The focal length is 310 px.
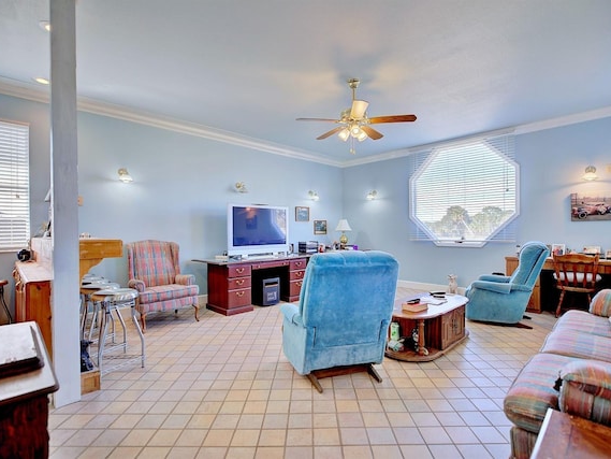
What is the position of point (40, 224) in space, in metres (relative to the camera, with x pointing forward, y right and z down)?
(3.69, -3.12, -0.06)

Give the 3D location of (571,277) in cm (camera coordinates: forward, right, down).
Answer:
(400, 352, 64)

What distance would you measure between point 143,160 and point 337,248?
395 centimetres

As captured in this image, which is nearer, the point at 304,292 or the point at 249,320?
the point at 304,292

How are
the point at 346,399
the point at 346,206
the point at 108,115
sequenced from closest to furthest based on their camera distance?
1. the point at 346,399
2. the point at 108,115
3. the point at 346,206

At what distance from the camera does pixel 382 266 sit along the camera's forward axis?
225cm

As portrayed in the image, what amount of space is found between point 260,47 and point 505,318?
412 centimetres

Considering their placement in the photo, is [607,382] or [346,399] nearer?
[607,382]

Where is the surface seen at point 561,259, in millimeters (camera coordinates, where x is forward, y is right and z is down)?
(3974, 3351, 394)

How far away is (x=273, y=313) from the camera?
455 centimetres

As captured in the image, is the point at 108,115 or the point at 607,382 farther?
the point at 108,115

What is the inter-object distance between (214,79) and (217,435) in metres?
3.24

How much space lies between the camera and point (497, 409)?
2074mm

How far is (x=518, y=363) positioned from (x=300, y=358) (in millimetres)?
2021

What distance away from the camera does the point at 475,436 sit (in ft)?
5.88

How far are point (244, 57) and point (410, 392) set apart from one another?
126 inches

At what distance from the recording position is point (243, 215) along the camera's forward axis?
4.99 metres

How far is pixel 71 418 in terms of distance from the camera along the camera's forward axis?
203 centimetres

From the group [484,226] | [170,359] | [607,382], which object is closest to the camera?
[607,382]

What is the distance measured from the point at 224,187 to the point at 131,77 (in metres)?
2.25

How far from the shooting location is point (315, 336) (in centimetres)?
225

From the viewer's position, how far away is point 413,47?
2708mm

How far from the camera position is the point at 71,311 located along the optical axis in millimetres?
2167
